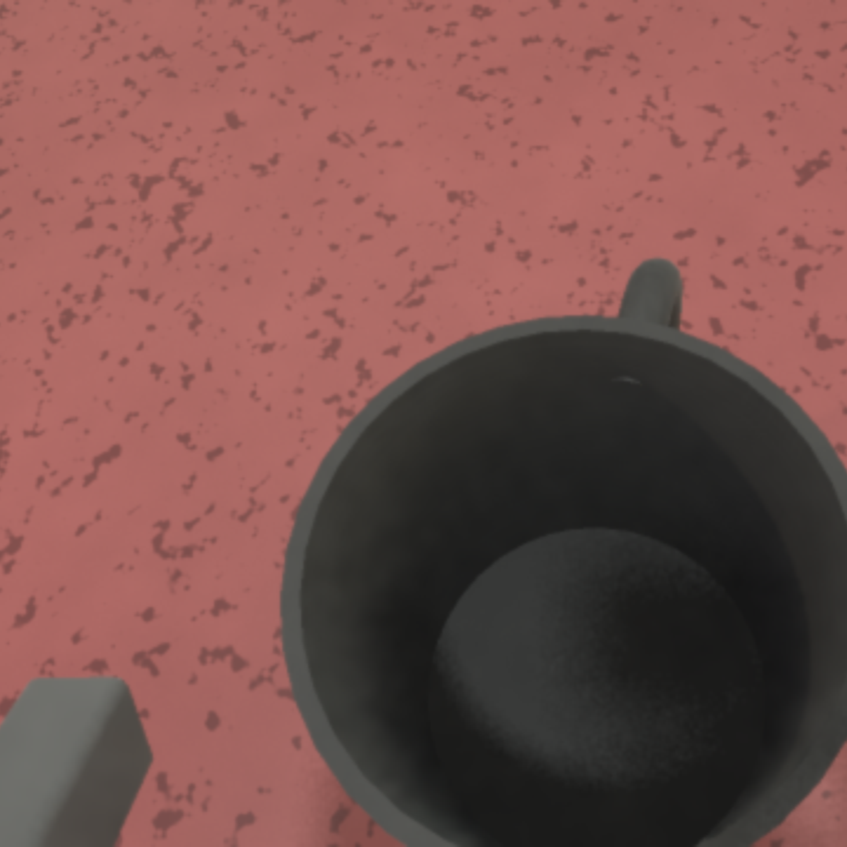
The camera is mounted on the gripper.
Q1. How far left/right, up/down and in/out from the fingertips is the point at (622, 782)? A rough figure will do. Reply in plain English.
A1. Move 2 cm right, 10 cm down and 7 cm forward.

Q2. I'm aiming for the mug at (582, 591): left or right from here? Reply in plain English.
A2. My answer: right.

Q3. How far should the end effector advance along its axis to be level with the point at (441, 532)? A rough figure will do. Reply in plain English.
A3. 9 cm more.

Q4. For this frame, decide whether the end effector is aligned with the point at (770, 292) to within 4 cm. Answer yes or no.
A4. No

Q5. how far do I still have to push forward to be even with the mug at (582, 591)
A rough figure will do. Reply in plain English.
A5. It's 11 cm.

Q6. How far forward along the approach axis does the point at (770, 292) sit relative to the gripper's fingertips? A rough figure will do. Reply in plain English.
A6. Still 18 cm.

